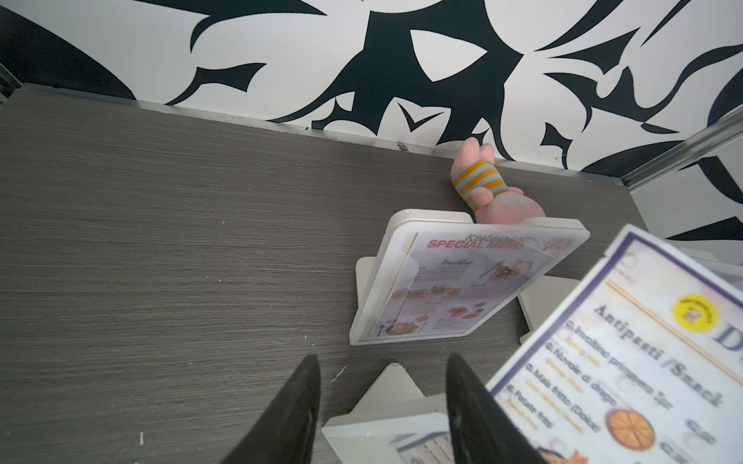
If the pink plush toy @ (499, 203) and the DIM SUM INN menu @ (620, 385) were lined up directly in front of the lens without changing how far each is from it, which would stay fully visible, the DIM SUM INN menu @ (620, 385) or the pink plush toy @ (499, 203)?

The DIM SUM INN menu

To measure how far the pink plush toy @ (499, 203) is from the gripper, holding the tape's zero end at the pink plush toy @ (499, 203), which way would the tape run as seen from the camera, right or left?

Left

If this photo were turned upside down, which would then appear higher in it: the pink plush toy @ (499, 203) or the DIM SUM INN menu @ (620, 385)?

The DIM SUM INN menu

